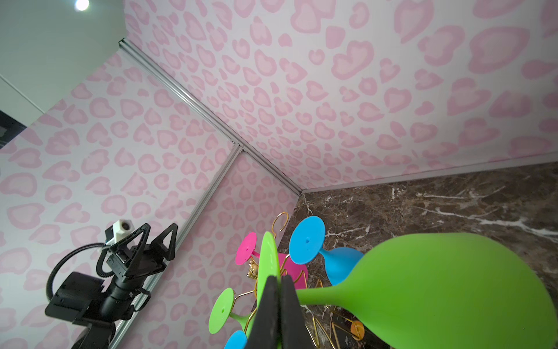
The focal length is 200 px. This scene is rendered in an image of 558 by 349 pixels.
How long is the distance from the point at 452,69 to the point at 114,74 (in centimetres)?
101.3

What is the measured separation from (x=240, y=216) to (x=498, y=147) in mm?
847

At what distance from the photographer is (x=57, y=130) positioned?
0.63 meters

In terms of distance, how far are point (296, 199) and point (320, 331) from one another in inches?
24.24

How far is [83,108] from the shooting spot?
669mm

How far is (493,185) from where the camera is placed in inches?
16.57

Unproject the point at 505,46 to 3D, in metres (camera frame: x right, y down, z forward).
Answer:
(0.365, -0.194, 0.313)

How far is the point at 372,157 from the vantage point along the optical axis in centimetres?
63.4

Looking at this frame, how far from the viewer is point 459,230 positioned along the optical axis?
42.1 centimetres

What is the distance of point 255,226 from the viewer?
93.7 cm

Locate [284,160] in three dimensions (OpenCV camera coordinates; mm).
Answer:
(33, -63, 911)

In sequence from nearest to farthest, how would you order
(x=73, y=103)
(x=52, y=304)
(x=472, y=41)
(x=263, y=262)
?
(x=263, y=262), (x=472, y=41), (x=52, y=304), (x=73, y=103)

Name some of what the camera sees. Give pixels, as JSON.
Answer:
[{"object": "green wine glass", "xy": [447, 287]}]

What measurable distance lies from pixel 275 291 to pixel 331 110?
0.56 m

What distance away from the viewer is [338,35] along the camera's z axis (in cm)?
41.3

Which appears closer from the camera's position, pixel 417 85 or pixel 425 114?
pixel 417 85

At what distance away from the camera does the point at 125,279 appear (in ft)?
1.24

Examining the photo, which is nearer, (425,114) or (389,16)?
(389,16)
